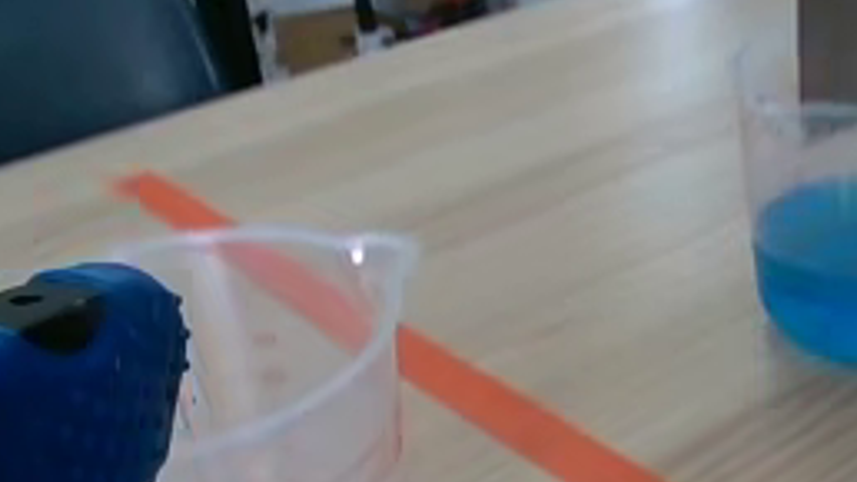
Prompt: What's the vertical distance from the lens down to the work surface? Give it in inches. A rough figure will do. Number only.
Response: 8

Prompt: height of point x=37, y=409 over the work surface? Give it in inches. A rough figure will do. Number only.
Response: 6

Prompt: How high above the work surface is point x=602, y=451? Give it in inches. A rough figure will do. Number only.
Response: 0

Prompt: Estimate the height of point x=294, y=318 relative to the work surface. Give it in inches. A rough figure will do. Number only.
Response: 3

